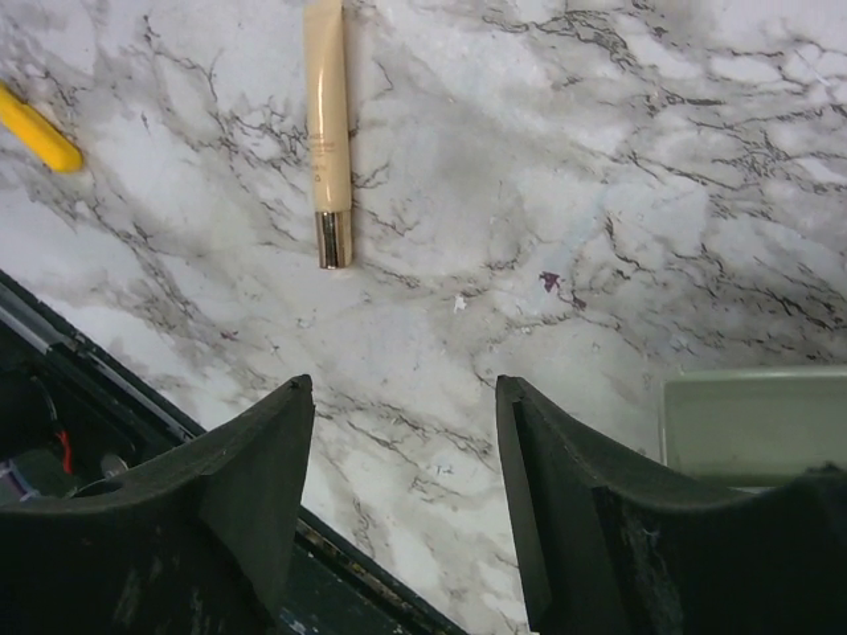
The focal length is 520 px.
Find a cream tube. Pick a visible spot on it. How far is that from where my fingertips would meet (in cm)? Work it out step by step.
Where the fingertips would meet: at (407, 389), depth ≈ 14.9 cm
Cream tube: at (336, 254), depth ≈ 26.3 cm
Forward = object depth - fingertip depth = 26.3 - 14.9 = 11.4 cm
Right of the fingertips ≈ -4.0 cm
Down from the fingertips ≈ -5.3 cm
Total distance = √(forward² + right² + down²) = √(11.4² + (-4.0)² + (-5.3)²) = 13.2 cm
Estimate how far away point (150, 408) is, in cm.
37.2
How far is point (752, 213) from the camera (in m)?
0.20
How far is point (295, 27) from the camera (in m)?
0.26
